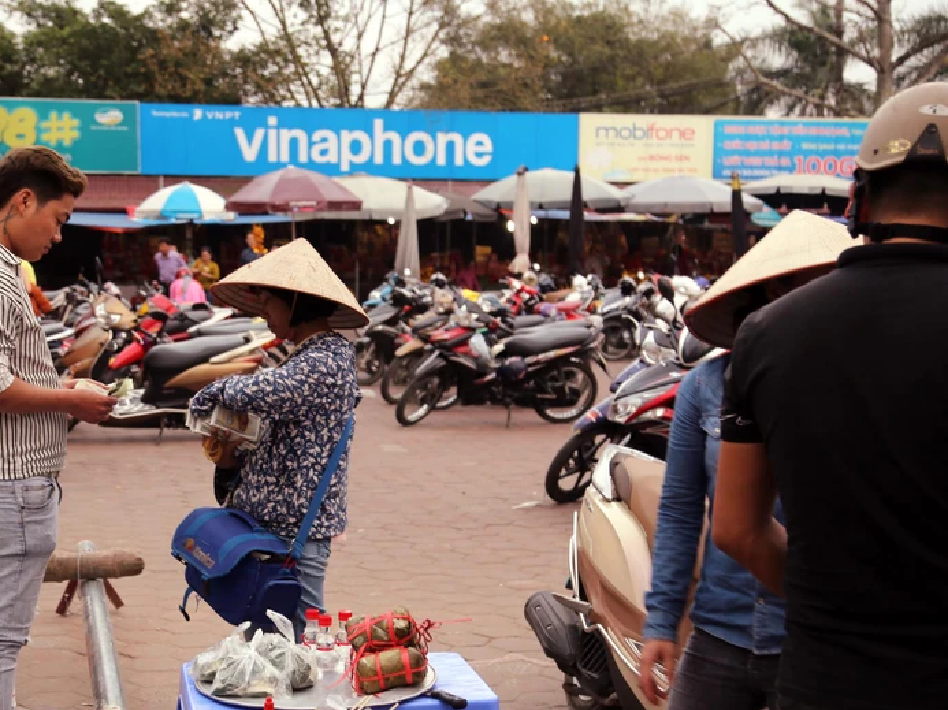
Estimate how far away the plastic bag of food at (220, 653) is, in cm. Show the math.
Edge pixels: (193, 676), (249, 622)
True size ≈ 19.6 cm
Apparent size = √((249 - 193)² + (676 - 622)²) = 78 px
Focal length ≈ 1290 px
Distance from the camera = focal length × true size / apparent size = 1290 × 19.6 / 78 = 324.2 cm
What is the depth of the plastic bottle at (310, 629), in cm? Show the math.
Edge pixels: (312, 607), (309, 646)
True size ≈ 10.9 cm
Apparent size = √((312 - 309)² + (646 - 607)²) = 39 px
Distance from the camera = focal length × true size / apparent size = 1290 × 10.9 / 39 = 360.5 cm
